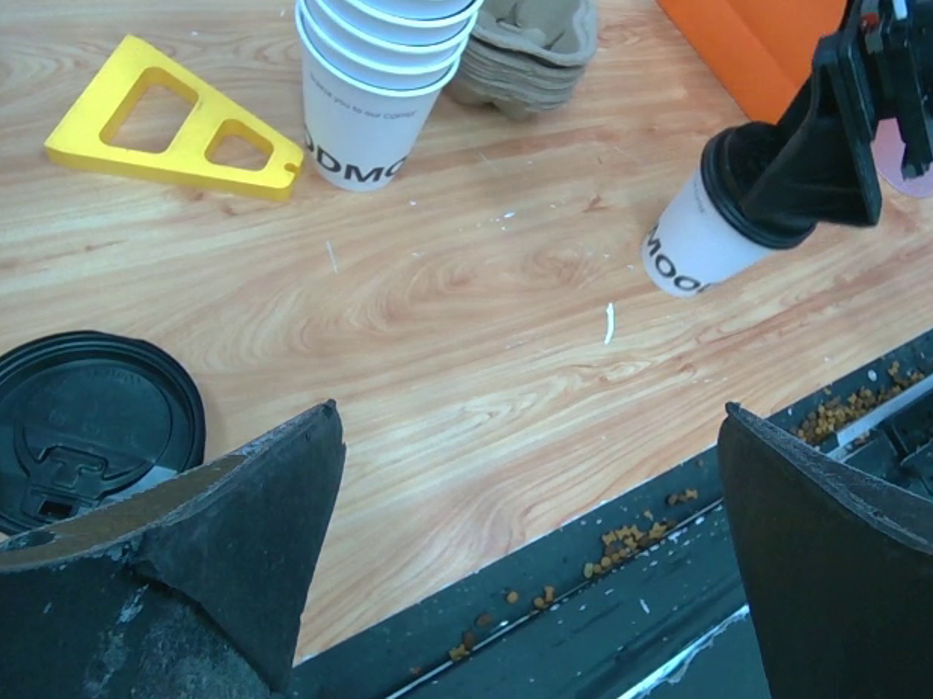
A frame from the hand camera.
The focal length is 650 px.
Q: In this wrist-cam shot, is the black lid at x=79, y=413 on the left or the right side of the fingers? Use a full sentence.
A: With respect to the fingers, the black lid at x=79, y=413 is located on the left.
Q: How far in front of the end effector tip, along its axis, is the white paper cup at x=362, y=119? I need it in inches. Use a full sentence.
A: In the gripper's forward direction, the gap from the tips to the white paper cup at x=362, y=119 measures 9.6 in.
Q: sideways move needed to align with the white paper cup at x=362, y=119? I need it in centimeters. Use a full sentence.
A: The side-to-side move that centers the gripper on the white paper cup at x=362, y=119 is 9.6 cm left.
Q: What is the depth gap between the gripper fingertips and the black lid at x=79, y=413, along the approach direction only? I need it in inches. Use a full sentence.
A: The approach depth from the fingertips to the black lid at x=79, y=413 is about 2.9 in.
